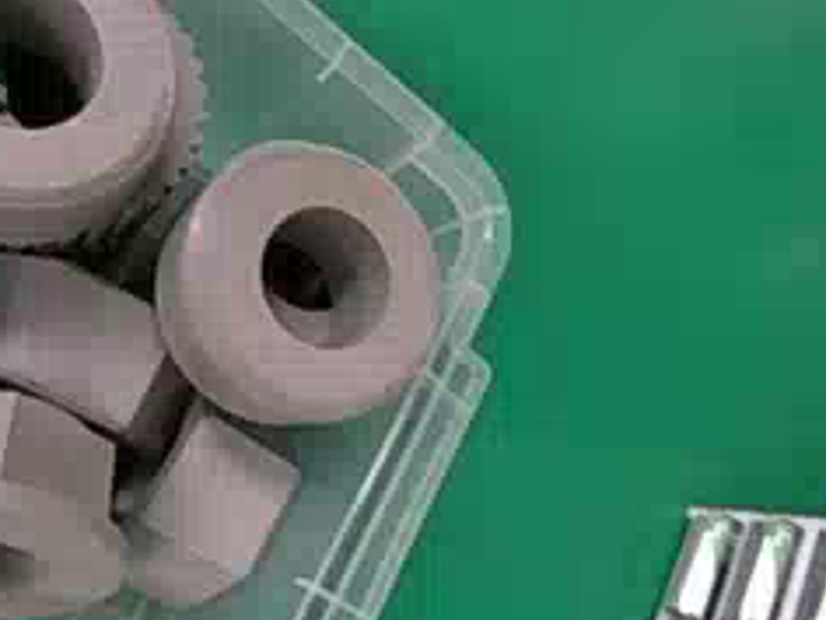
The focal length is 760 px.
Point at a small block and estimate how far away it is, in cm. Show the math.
Location: (208, 506)
Edge pixels: (147, 589), (250, 439)
Apparent span = sqrt((250 - 147)^2 + (589 - 439)^2) = 182 px
Actual span ≈ 7.8 cm
Depth = focal length * actual span / apparent span = 760 * 7.8 / 182 = 32.6 cm
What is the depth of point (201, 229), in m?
0.245
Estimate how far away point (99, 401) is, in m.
0.285
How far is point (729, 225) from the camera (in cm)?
60.2
